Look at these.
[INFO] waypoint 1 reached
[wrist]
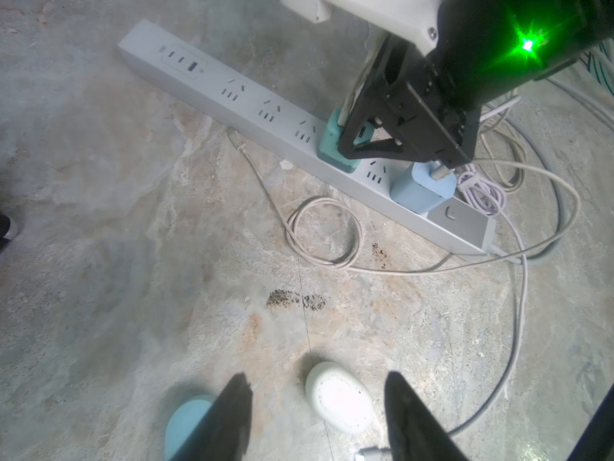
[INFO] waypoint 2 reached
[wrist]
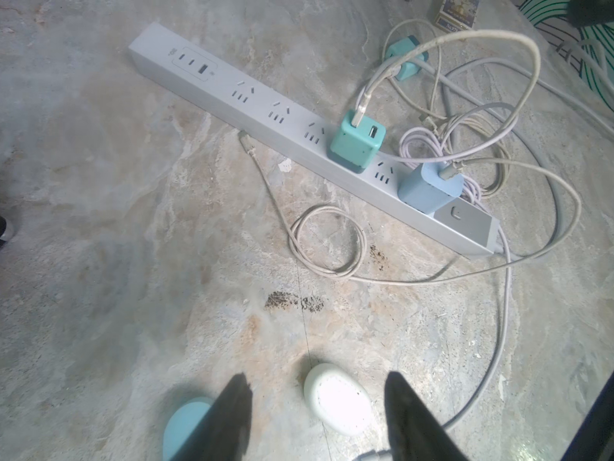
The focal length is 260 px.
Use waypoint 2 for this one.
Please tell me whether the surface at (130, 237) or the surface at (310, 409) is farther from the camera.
The farther one is the surface at (130, 237).
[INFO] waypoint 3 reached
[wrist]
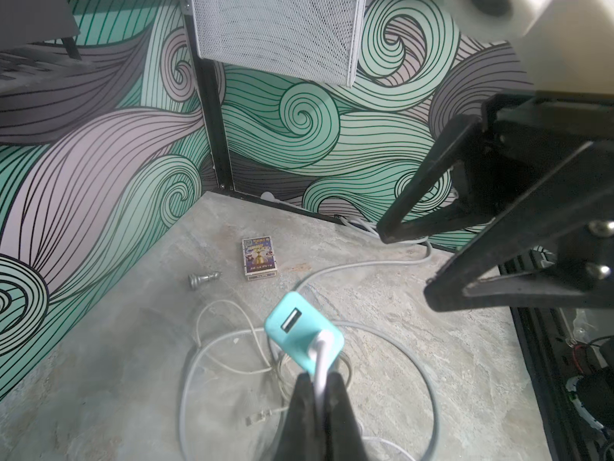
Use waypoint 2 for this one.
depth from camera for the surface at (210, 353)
Depth: 227 mm.
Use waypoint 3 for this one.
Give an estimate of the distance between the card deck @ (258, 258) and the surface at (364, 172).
Looks like 298 mm.
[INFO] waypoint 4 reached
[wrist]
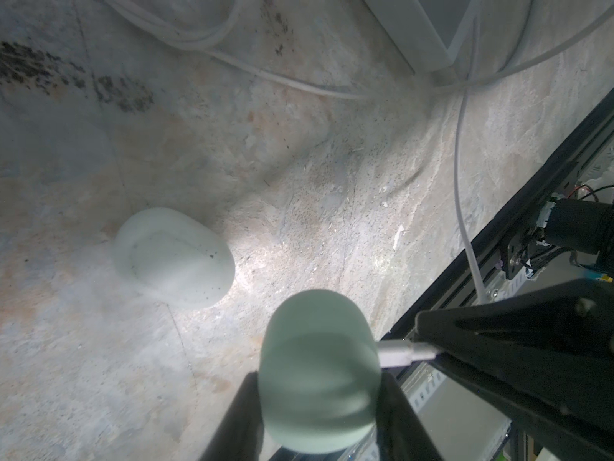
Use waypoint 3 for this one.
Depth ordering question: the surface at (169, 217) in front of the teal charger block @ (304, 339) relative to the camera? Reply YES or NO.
NO.
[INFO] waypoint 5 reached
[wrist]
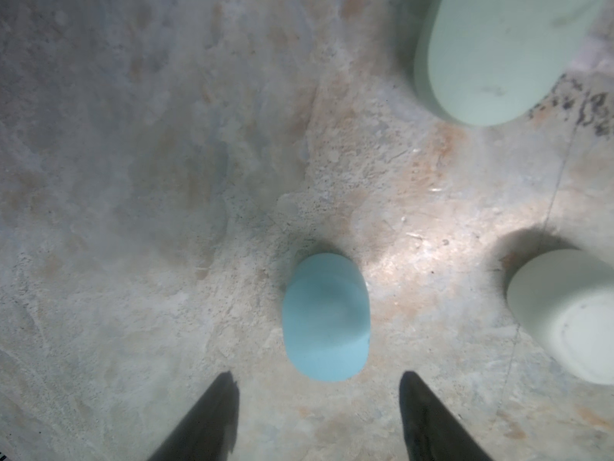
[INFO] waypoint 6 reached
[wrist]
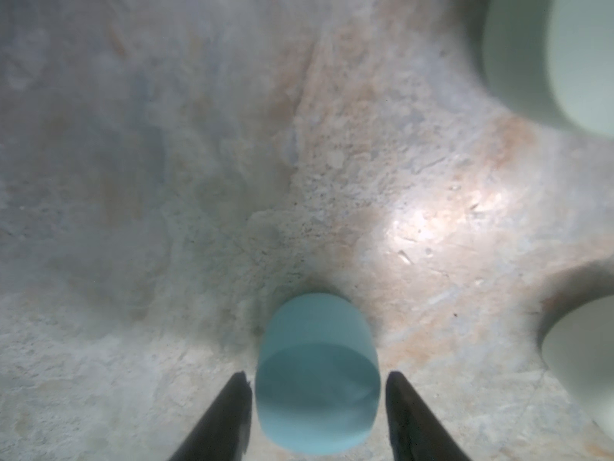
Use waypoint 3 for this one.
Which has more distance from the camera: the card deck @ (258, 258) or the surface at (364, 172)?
The surface at (364, 172), it's more distant.
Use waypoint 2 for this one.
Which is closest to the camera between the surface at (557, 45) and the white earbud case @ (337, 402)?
It's the white earbud case @ (337, 402).
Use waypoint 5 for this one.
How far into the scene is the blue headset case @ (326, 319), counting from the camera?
Looks like 115 mm.
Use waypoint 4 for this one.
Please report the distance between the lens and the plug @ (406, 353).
Roughly 102 mm.
